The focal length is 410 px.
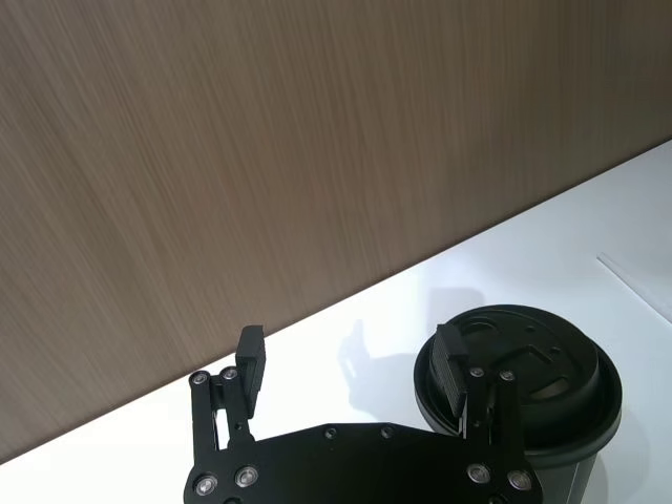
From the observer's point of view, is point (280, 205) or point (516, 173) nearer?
point (280, 205)

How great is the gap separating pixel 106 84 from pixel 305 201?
18.3 centimetres

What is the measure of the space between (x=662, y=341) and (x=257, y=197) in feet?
1.117

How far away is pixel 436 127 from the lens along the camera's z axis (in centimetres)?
42.9

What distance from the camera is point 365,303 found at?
0.432 meters

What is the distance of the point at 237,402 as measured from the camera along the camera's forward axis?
14.5cm

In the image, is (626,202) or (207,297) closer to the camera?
(207,297)

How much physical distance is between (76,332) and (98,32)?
0.770 feet

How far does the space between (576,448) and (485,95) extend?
383 millimetres

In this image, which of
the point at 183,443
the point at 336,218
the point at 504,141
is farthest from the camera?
the point at 504,141

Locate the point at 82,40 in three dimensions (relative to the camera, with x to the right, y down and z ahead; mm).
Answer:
(-174, -147, 281)

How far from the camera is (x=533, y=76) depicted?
46.0 centimetres

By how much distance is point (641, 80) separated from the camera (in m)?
0.538

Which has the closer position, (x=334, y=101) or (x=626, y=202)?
(x=334, y=101)

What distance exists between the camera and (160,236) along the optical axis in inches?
13.71

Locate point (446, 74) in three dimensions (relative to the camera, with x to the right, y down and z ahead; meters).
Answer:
(0.112, -0.181, 0.412)

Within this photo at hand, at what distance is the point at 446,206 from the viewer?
1.551 ft

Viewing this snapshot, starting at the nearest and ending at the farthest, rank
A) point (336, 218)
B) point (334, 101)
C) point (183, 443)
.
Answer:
point (183, 443) < point (334, 101) < point (336, 218)

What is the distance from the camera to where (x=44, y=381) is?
0.348 meters

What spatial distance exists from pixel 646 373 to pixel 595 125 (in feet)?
1.228

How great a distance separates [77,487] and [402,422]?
257 millimetres

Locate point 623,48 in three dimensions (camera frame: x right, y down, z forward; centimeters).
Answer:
(35.5, -25.3, 50.4)

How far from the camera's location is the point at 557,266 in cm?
41.3
